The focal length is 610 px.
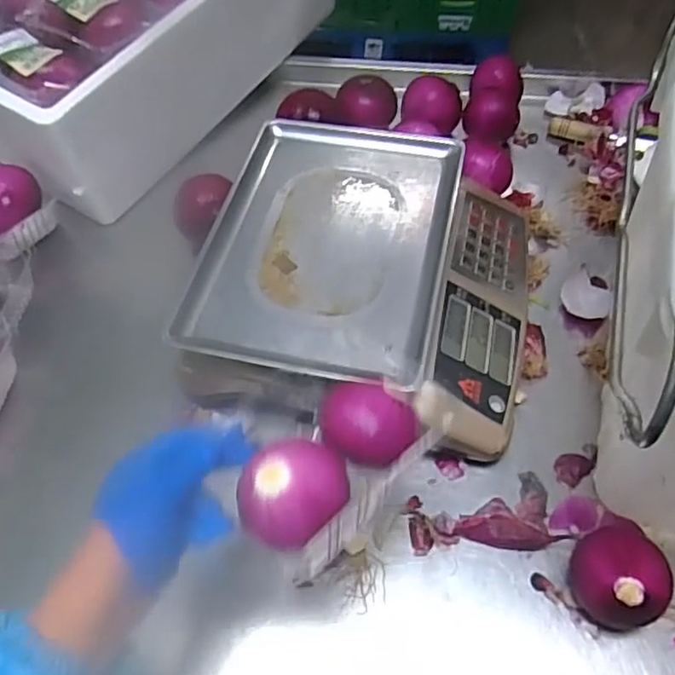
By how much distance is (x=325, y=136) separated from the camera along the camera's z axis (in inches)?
28.58

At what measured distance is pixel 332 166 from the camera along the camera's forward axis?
698mm

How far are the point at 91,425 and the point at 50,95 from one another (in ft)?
1.205

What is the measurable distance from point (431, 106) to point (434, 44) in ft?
4.555

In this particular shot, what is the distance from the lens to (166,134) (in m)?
0.809

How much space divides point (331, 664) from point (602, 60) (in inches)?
76.41

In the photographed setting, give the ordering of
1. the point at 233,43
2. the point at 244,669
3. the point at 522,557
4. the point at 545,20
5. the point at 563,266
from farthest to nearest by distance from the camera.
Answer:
the point at 545,20 > the point at 233,43 > the point at 563,266 > the point at 522,557 > the point at 244,669

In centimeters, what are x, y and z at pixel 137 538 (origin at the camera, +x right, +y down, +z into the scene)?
(-12.1, 12.2, 37.2)

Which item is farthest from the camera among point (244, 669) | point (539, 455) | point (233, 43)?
point (233, 43)

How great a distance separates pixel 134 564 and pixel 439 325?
360 millimetres

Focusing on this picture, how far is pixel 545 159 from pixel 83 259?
637 mm

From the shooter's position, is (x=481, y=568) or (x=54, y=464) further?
(x=54, y=464)

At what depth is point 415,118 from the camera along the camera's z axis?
81.7 cm

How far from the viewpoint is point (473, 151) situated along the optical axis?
755mm

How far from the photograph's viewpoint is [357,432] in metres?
0.420

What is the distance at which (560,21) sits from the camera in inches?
82.04

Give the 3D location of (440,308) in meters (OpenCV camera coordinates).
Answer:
(0.103, -0.029, 0.613)

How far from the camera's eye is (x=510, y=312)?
2.185 ft

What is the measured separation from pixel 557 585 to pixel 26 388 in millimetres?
577

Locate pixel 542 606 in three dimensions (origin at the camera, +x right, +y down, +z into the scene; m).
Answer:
(0.178, 0.233, 0.533)

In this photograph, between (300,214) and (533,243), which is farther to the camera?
(533,243)

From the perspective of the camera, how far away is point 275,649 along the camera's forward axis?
0.517m

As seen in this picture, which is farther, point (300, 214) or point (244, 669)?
point (300, 214)
